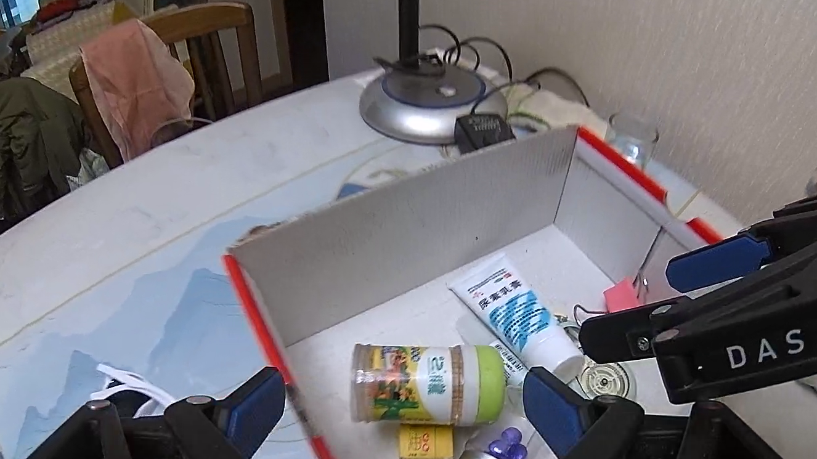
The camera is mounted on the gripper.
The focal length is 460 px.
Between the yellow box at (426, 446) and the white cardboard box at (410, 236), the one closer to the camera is the yellow box.
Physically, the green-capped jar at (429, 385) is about eight centimetres in length.
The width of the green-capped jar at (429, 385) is four centimetres.
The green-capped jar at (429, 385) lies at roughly twenty-three centimetres from the camera.
